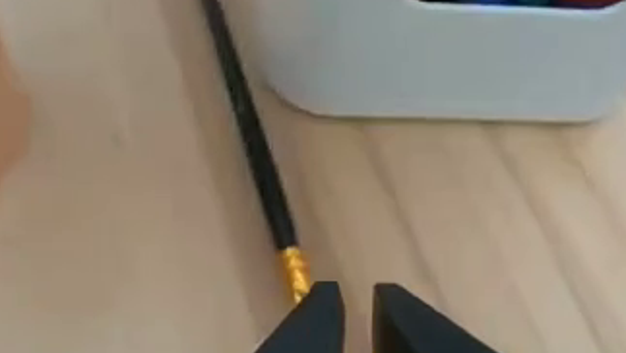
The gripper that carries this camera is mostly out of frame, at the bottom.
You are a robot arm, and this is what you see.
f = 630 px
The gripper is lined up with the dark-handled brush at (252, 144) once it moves 2.6 centimetres to the left and 1.3 centimetres up.
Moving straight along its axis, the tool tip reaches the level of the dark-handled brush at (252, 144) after 9.1 centimetres.
